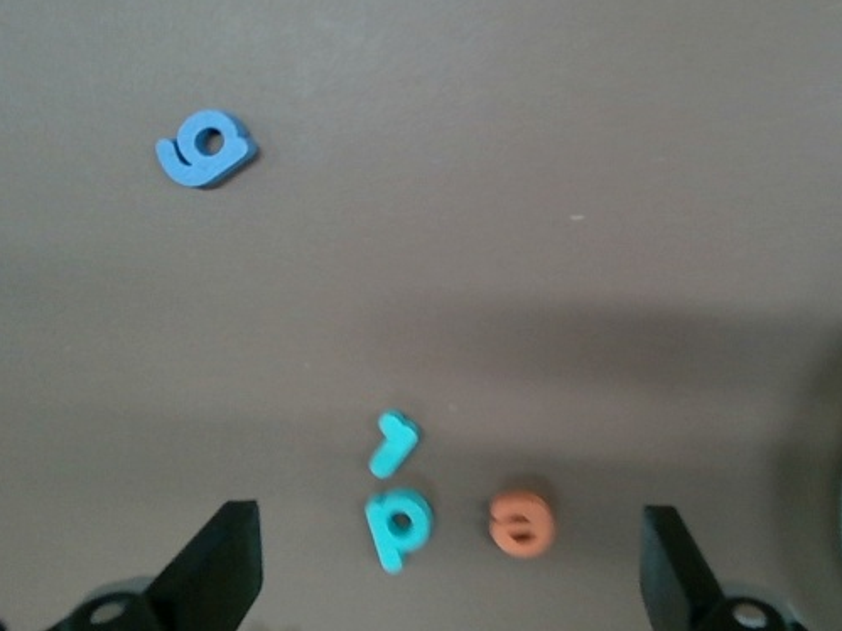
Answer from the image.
<question>Actual length of the blue letter seen at column 205, row 149, please. Give it in centimetres. Tell me briefly.</question>
<answer>Roughly 3.6 cm.</answer>
<question>Camera distance of the blue letter seen at column 205, row 149? Give it in centimetres. Tell me briefly.</question>
<answer>That's 25.3 cm.</answer>
<question>Let's figure out how wide the blue letter seen at column 205, row 149 is. Give it in centimetres. Tell me briefly.</question>
<answer>That'd be about 2.5 cm.</answer>
